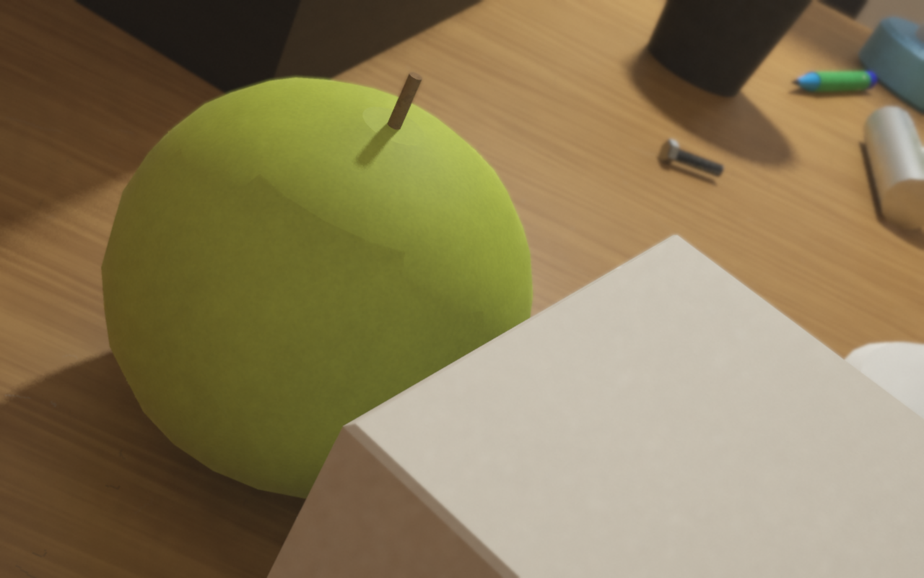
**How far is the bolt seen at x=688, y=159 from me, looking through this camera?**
approx. 426 millimetres

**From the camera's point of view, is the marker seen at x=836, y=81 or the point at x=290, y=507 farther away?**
the marker seen at x=836, y=81

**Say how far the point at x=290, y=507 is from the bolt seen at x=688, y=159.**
approx. 280 millimetres

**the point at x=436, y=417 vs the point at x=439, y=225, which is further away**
the point at x=439, y=225

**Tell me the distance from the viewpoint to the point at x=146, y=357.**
approx. 166 millimetres

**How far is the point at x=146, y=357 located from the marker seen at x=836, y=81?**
approx. 562 millimetres

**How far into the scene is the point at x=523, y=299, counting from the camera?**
approx. 183 millimetres

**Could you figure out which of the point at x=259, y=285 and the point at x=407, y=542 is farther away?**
the point at x=259, y=285

